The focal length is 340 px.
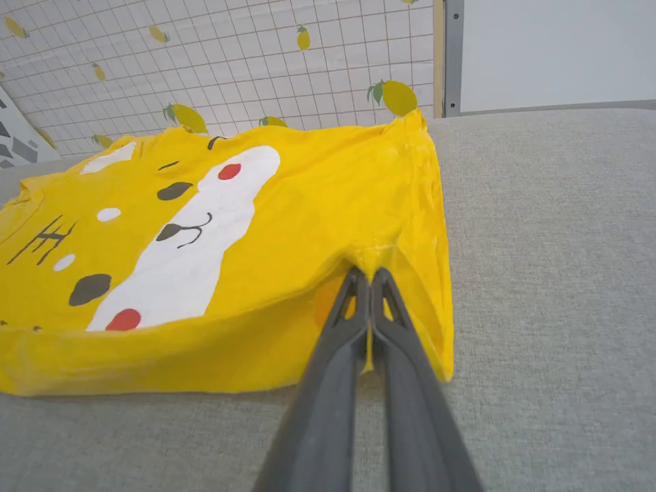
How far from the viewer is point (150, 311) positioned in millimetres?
210

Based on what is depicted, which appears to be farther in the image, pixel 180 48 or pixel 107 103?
pixel 107 103

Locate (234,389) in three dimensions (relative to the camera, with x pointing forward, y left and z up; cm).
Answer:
(17.3, 4.7, -7.2)

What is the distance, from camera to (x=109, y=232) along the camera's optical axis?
0.285 metres

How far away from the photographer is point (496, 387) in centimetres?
14.8

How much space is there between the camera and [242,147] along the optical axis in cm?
34.6

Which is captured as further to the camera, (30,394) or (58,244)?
(58,244)

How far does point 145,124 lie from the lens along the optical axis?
1037 mm

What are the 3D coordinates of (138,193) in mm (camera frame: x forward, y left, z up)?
(325, 175, 49)

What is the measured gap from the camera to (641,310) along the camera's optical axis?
0.515 feet

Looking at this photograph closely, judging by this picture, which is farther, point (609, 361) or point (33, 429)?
point (33, 429)

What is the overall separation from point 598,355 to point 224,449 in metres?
0.180

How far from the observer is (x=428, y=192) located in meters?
0.238

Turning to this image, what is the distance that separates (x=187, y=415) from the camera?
172mm

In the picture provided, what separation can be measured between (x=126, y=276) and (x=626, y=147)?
0.400 metres

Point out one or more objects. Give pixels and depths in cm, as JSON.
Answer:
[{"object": "garment", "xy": [301, 206], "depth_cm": 25.8}, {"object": "lemon-patterned tiled panel", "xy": [225, 62], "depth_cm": 84.6}]

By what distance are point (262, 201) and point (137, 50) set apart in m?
0.872

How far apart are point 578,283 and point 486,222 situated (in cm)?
6.6
